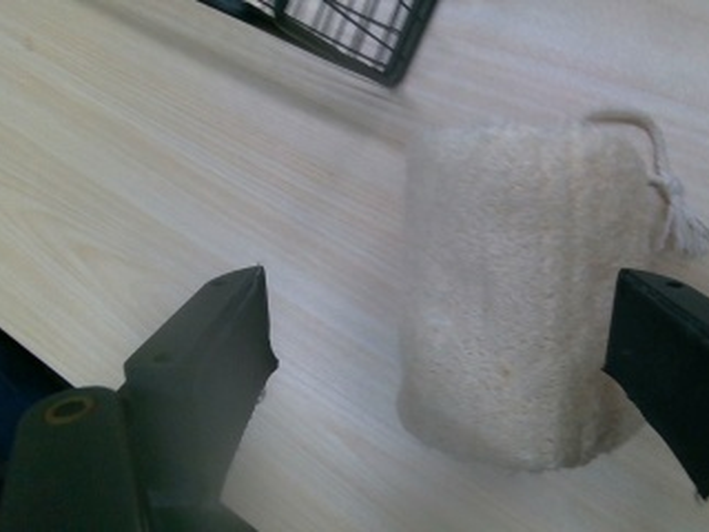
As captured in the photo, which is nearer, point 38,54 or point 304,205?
point 304,205

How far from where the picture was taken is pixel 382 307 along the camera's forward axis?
0.182 m

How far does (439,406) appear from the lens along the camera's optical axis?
11.8 cm

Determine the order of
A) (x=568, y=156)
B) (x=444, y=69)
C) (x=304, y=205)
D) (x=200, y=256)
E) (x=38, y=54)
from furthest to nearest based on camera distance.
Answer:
(x=38, y=54) > (x=200, y=256) > (x=304, y=205) > (x=444, y=69) > (x=568, y=156)

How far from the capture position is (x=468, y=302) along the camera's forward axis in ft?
0.363

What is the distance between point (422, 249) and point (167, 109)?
14.9 cm

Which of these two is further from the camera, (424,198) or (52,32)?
(52,32)

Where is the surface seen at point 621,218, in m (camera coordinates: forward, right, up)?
(0.103, 0.060, 0.011)

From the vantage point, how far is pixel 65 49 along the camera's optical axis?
23.0 cm

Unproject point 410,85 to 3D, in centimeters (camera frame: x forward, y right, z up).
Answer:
(16.4, 2.0, 6.2)

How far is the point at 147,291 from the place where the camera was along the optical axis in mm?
232

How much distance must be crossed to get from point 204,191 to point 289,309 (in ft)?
0.202

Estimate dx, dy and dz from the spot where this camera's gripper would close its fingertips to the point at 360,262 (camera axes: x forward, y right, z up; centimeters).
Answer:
(7.2, -1.6, 0.8)

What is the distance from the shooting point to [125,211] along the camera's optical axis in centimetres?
23.0

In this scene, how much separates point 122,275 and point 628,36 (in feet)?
0.745

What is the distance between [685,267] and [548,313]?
6.4 centimetres

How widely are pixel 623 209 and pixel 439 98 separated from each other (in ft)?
0.258

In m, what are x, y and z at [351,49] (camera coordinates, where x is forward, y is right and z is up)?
(0.171, -0.001, 0.077)

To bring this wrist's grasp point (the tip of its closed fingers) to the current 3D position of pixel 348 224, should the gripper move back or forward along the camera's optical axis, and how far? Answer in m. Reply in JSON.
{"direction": "forward", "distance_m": 0.071}

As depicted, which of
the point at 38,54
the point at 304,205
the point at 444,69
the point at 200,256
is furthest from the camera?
the point at 38,54

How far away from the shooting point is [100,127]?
0.228m

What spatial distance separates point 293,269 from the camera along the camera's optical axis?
0.642 feet

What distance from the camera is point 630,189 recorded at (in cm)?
10.3

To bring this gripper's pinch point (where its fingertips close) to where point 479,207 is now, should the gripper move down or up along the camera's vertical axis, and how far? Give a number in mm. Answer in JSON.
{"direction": "up", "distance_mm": 19}

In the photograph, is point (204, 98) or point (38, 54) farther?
point (38, 54)

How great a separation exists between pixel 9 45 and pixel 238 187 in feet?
0.480

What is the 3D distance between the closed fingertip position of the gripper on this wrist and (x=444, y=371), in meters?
0.020
